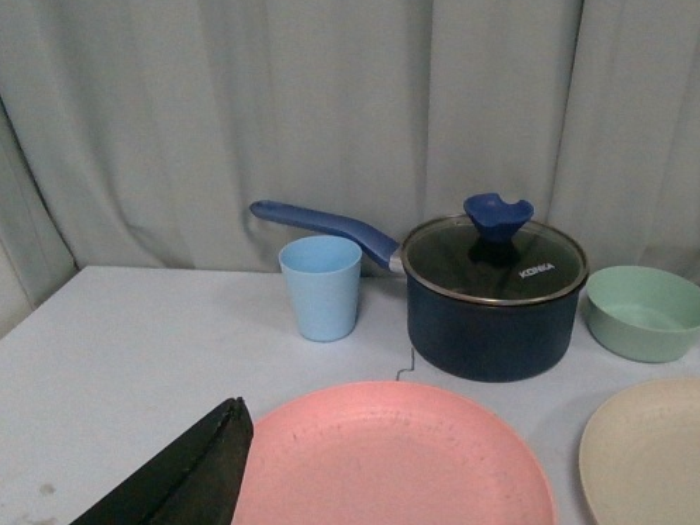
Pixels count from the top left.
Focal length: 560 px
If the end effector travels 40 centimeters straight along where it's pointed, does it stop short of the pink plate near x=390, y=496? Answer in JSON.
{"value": false}

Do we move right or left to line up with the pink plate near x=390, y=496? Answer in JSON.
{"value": "left"}

